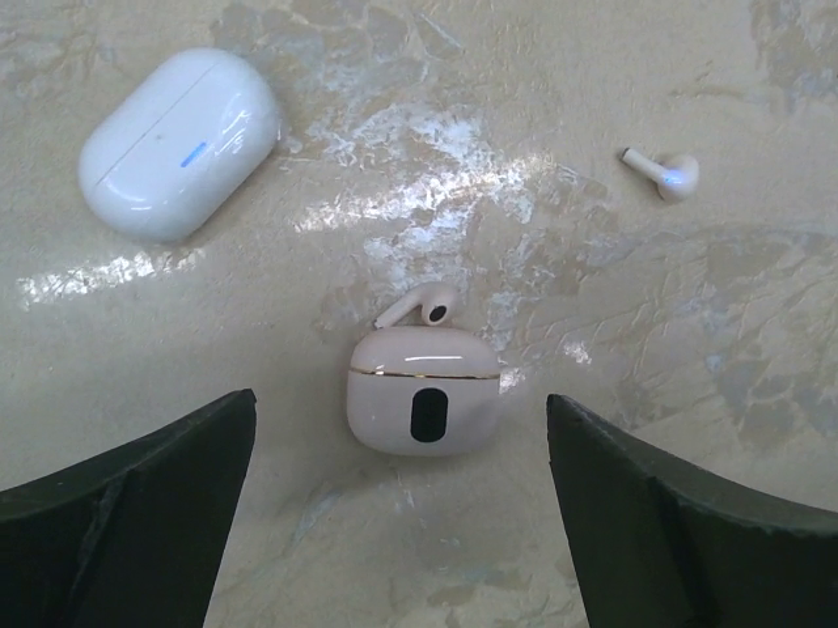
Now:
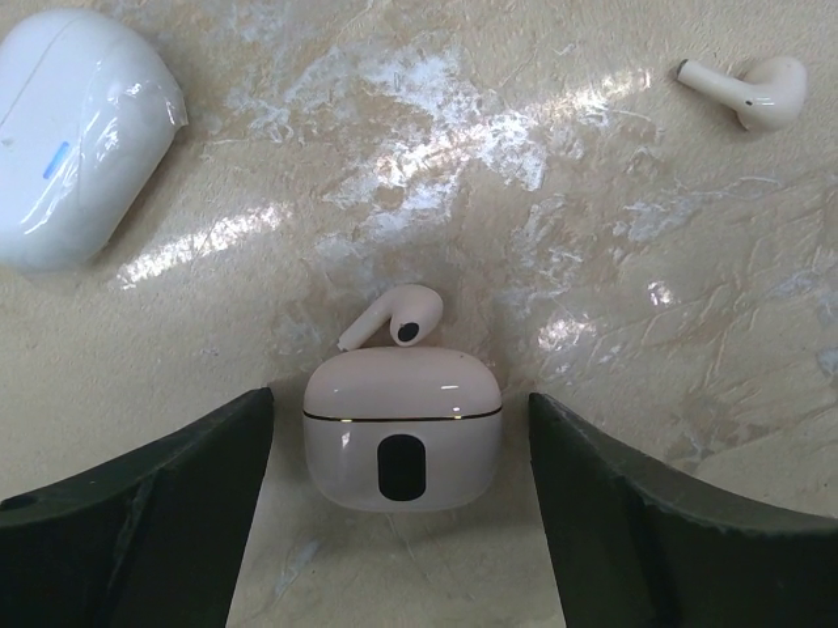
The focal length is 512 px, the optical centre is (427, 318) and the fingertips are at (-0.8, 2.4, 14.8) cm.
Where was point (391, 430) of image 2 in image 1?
[424, 384]
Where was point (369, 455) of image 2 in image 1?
[405, 403]
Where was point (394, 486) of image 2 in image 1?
[421, 429]
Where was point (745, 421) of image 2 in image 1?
[659, 403]
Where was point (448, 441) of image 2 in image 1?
[466, 395]
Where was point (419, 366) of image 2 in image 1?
[445, 339]
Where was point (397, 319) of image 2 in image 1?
[430, 303]
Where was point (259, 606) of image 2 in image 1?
[279, 550]
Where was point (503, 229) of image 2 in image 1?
[502, 248]
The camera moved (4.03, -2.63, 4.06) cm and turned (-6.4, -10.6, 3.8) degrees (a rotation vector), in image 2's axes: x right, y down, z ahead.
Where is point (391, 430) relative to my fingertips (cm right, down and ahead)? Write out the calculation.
Same point in image 1: (424, 384)
Lens distortion: small
With the camera's turn undone = (424, 384) rotated by (6.4, 10.6, -3.8) degrees = (522, 324)
Disparity in x = 522 − 391 = 131 px
Pixels from centre = 522 − 427 = 95 px
Depth = (focal length × move right − pixels from centre × move ahead) ÷ disparity = (512 × 4.03 − 95 × 4.06) ÷ 131 = (2063.36 − 385.7) ÷ 131 = 1677.66 ÷ 131 = 12.8 cm
Right of the camera = (x − centre x) × depth ÷ focal length = (391 − 427) × 12.8 ÷ 512 = -0.9 cm
Down from the camera = (y − centre y) × depth ÷ focal length = (430 − 318) × 12.8 ÷ 512 = 2.8 cm
From the fingertips = (right, down, depth) − fingertips = (-0.9, 2.8, 12.8) − (-0.8, 2.4, 14.8) = (-0.1, 0.4, -2.0) cm
Would the fingertips close on that exact spot? maybe
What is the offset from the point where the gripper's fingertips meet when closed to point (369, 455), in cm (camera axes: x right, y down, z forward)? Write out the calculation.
Same point in image 1: (405, 403)
Lens distortion: small
With the camera's turn undone = (405, 403) rotated by (6.4, 10.6, -3.8) degrees = (504, 344)
Disparity in x = 504 − 369 = 135 px
Pixels from centre = 504 − 427 = 77 px
Depth = (focal length × move right − pixels from centre × move ahead) ÷ disparity = (512 × 4.03 − 77 × 4.06) ÷ 135 = (2063.36 − 312.62) ÷ 135 = 1750.74 ÷ 135 = 13.0 cm
Right of the camera = (x − centre x) × depth ÷ focal length = (369 − 427) × 13.0 ÷ 512 = -1.5 cm
Down from the camera = (y − centre y) × depth ÷ focal length = (455 − 318) × 13.0 ÷ 512 = 3.5 cm
From the fingertips = (right, down, depth) − fingertips = (-1.5, 3.5, 13.0) − (-0.8, 2.4, 14.8) = (-0.7, 1.1, -1.8) cm
Would the fingertips close on that exact spot? yes
